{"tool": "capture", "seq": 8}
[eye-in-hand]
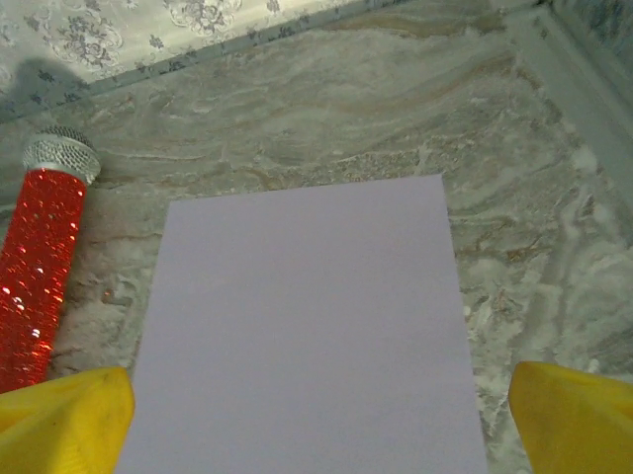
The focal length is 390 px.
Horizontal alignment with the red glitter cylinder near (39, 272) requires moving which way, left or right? Left.
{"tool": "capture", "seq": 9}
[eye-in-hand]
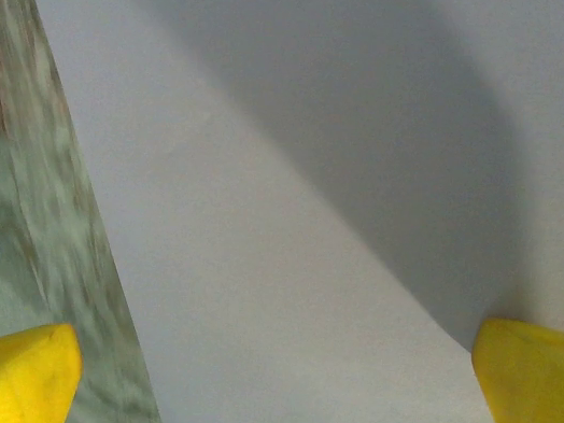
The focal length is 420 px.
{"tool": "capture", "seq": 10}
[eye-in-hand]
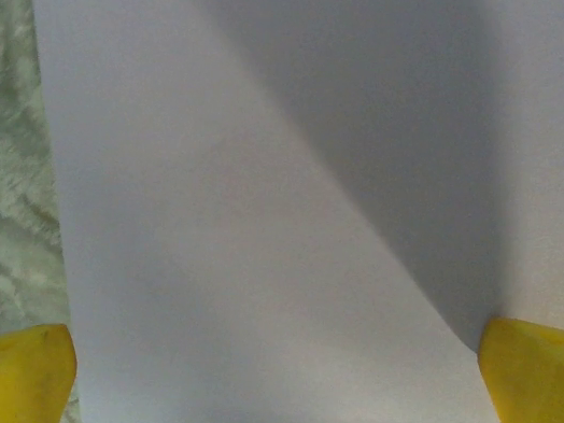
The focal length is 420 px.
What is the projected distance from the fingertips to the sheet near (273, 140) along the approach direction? 2.5 centimeters.
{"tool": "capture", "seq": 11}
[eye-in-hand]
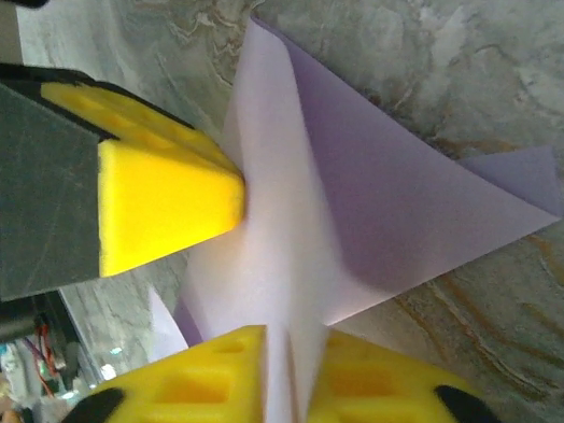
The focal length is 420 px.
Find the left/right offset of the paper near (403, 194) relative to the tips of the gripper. Right 2.5 centimeters.
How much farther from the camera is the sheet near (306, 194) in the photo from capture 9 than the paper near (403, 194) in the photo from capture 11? 2.1 centimeters.
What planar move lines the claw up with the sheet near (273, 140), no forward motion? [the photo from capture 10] Left 0.1 centimeters and up 3.9 centimeters.
